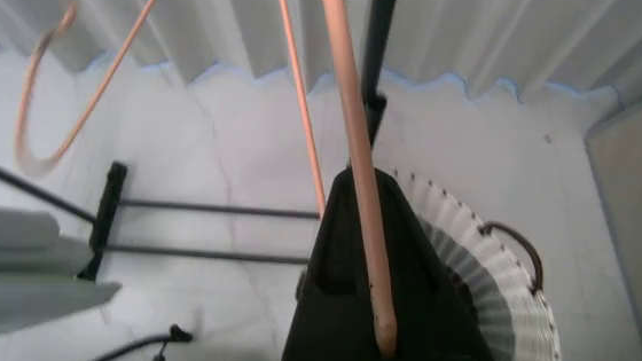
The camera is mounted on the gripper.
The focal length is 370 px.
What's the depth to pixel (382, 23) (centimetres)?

34.9

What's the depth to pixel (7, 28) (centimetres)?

124.2

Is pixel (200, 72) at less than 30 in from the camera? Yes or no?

No

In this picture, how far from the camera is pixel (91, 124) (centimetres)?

126.3

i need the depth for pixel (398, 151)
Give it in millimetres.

1228

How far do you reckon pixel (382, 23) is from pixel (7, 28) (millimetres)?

1452

